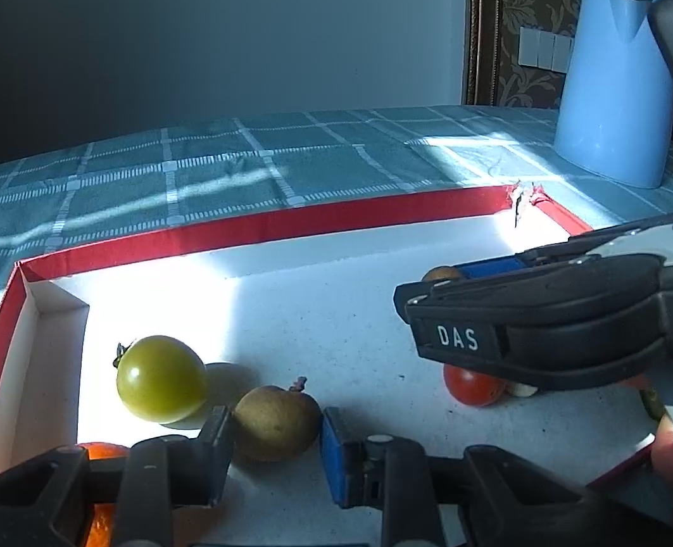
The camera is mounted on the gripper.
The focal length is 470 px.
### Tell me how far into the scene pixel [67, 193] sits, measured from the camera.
36.4 centimeters.

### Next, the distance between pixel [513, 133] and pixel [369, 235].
39.4 centimeters.

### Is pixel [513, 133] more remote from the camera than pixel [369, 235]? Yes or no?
Yes.

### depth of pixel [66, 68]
92.5 centimeters.

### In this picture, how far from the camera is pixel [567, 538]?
5.8 centimeters.

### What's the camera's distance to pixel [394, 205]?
27.7 centimeters.

